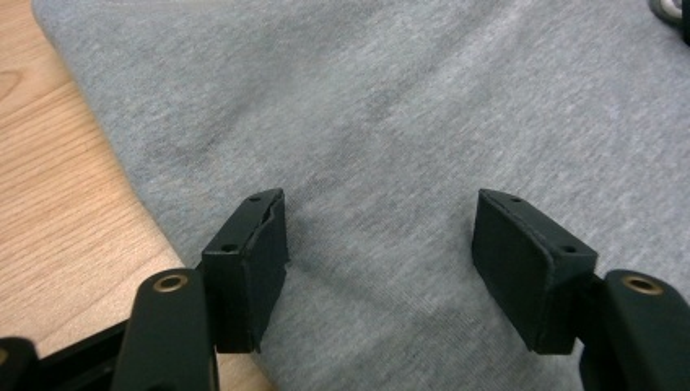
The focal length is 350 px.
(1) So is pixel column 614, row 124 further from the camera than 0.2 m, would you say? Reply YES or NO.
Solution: NO.
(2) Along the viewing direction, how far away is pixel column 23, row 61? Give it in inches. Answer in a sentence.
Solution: From the viewpoint of this photo, pixel column 23, row 61 is 5.4 in away.
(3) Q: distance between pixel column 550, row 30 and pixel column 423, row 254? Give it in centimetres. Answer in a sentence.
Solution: Pixel column 550, row 30 and pixel column 423, row 254 sit about 10.1 cm from each other.
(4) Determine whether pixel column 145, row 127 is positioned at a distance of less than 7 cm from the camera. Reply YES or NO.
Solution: NO.
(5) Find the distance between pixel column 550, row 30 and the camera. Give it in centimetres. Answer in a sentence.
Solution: Pixel column 550, row 30 lies at roughly 12.8 cm from the camera.
